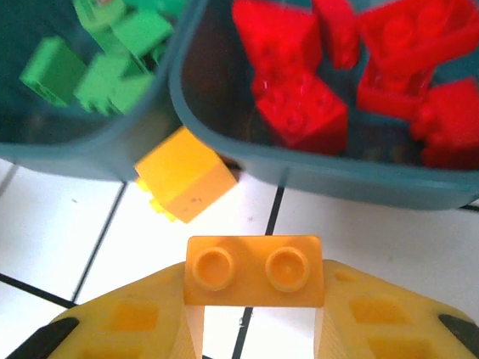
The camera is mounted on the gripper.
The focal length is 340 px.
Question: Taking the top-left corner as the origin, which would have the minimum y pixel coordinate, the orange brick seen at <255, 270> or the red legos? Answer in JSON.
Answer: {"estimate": "the red legos"}

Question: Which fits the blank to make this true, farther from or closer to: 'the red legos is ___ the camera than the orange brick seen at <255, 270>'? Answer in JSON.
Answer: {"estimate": "farther from"}

